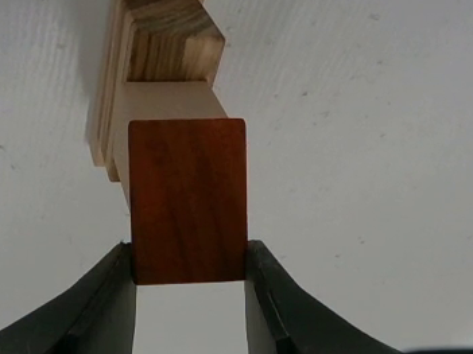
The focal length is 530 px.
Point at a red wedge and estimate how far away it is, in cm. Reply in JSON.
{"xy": [187, 197], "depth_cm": 13.5}
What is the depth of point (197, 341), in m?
0.38
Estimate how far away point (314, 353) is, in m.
0.07
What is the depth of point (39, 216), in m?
0.25
